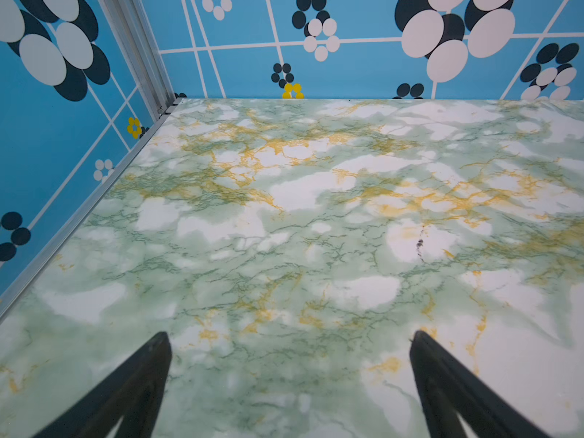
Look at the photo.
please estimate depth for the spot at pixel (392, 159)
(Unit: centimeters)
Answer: 28.4 cm
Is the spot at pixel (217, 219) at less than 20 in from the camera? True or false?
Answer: True
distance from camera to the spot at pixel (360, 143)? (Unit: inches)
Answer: 12.0 in
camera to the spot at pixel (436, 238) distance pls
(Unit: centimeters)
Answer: 21.7 cm
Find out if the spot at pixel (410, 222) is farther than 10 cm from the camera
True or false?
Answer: True
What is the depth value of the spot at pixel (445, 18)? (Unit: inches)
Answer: 12.9 in
